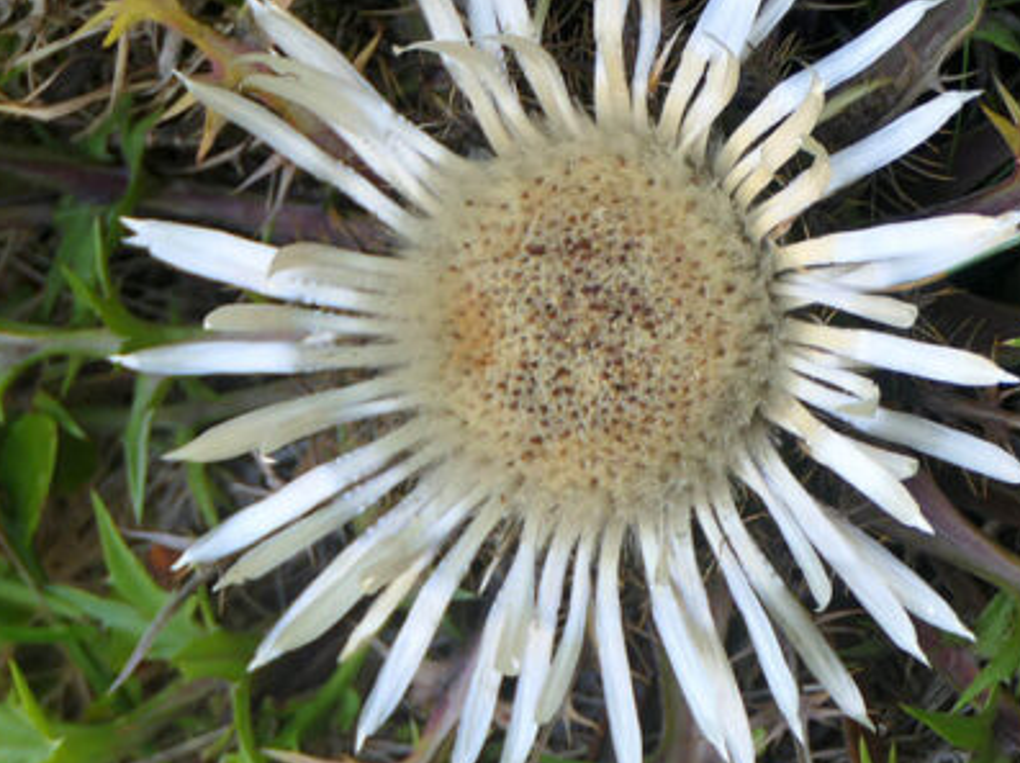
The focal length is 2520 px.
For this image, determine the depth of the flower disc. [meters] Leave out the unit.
0.275
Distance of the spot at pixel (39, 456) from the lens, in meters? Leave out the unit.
0.309
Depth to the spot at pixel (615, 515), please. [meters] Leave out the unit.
0.281
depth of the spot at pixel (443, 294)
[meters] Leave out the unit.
0.285
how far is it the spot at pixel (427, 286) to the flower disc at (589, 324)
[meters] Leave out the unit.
0.022
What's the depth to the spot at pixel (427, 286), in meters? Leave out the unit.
0.286
